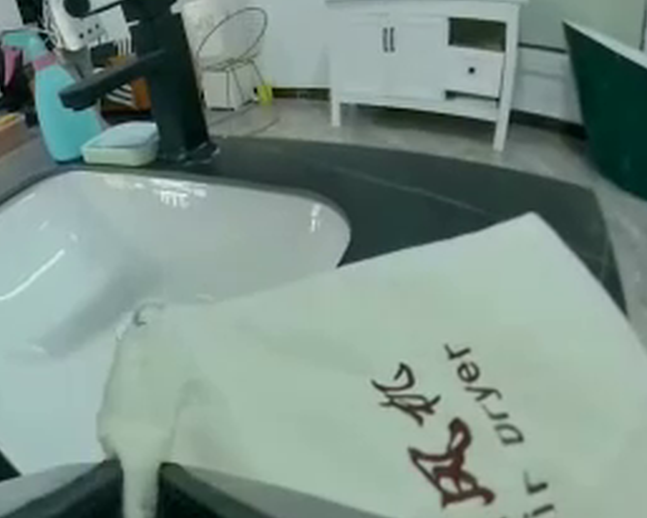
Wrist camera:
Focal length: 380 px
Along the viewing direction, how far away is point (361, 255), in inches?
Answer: 10.8
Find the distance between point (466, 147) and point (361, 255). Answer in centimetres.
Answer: 211.4
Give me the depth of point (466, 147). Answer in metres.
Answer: 2.161
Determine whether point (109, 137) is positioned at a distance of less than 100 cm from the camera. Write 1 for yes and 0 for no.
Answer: 1
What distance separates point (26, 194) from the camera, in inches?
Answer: 15.5
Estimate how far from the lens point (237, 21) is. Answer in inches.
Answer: 97.9
